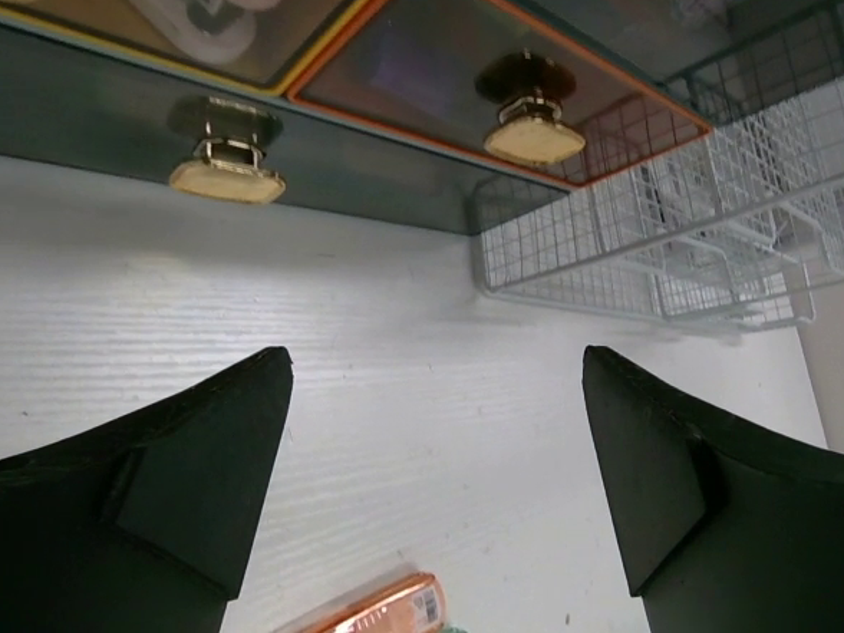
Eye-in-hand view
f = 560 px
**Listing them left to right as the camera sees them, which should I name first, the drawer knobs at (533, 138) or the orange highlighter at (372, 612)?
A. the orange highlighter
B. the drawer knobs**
A.

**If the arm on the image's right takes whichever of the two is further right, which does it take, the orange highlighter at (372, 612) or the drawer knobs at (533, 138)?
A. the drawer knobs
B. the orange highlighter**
A.

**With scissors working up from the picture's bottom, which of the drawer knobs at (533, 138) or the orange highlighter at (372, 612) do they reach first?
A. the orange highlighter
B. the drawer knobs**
A.

